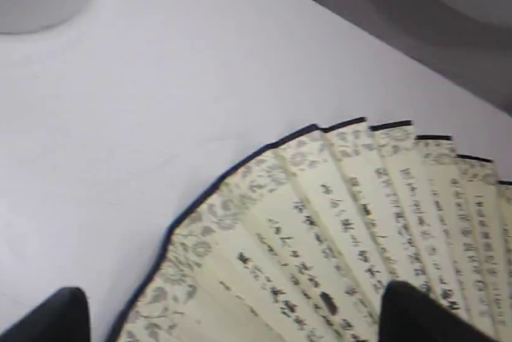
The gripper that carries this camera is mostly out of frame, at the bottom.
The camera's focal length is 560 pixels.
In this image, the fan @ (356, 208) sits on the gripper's right.
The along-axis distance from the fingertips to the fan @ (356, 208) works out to 246 mm.
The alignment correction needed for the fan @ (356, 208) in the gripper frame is 88 mm to the right and 71 mm down.
